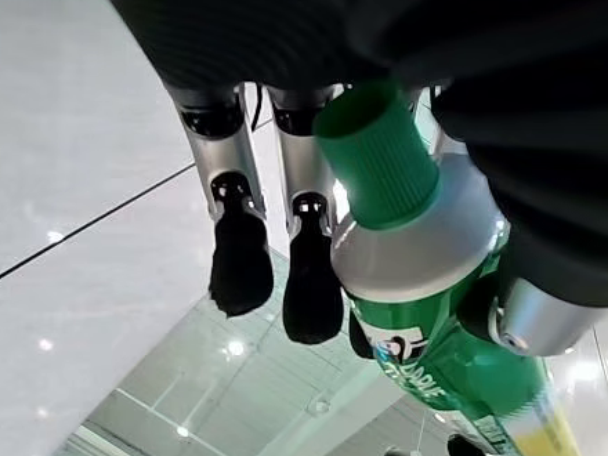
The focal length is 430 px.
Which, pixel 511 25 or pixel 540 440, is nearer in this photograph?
pixel 511 25

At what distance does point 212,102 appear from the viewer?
0.115 m

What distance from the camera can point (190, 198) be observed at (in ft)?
2.781

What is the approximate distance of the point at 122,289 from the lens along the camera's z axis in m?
0.661

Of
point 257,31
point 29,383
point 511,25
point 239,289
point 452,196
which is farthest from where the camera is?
point 29,383

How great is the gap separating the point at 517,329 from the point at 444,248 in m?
0.025

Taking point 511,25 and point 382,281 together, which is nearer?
point 511,25

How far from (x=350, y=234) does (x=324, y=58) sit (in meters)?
0.051

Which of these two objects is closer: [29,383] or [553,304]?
[553,304]

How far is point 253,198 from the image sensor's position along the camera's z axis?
13.9cm

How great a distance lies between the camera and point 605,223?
0.053m

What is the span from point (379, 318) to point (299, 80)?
0.065 m

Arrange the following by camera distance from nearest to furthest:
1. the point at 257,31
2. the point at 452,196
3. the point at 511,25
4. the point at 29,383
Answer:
the point at 511,25 → the point at 257,31 → the point at 452,196 → the point at 29,383

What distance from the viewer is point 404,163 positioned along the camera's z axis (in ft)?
0.307

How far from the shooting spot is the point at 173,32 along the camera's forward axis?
2.80 inches

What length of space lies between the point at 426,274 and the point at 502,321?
21mm

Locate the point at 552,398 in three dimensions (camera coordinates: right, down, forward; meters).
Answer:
(0.083, 0.057, 0.128)

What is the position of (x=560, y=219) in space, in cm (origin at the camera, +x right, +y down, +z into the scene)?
(3.7, -0.1, 5.7)

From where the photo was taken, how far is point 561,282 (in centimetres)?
7.0

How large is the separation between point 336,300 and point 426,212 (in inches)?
1.60

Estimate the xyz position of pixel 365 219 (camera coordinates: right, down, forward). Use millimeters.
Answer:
(15, -2, 104)

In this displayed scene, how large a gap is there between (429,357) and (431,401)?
0.076 ft

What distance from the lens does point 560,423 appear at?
131 millimetres
